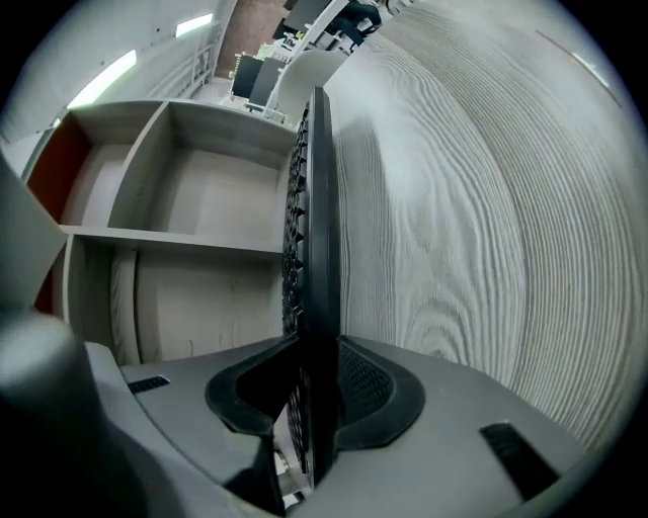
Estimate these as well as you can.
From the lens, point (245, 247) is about 20.3 centimeters away.
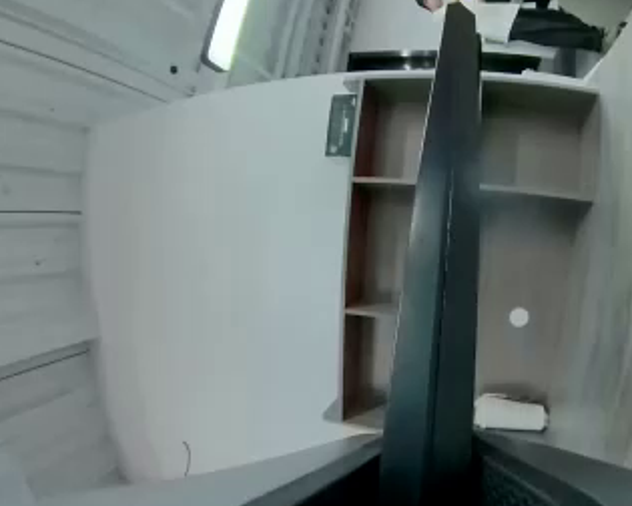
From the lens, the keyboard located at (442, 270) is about 9.5 centimeters away.
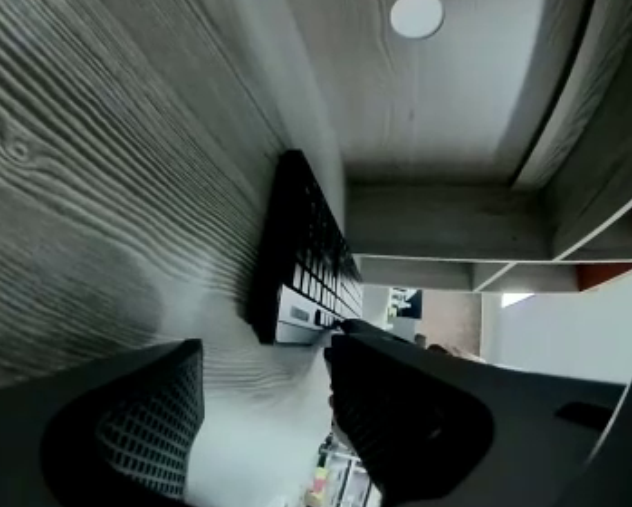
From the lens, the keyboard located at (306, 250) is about 20.8 centimeters away.
